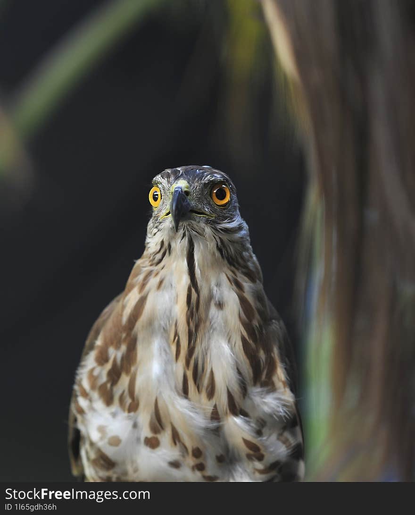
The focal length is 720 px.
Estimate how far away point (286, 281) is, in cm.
43.8
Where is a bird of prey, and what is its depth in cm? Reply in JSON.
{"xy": [187, 354], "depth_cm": 38.4}
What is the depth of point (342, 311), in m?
0.438
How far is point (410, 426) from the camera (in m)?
0.458
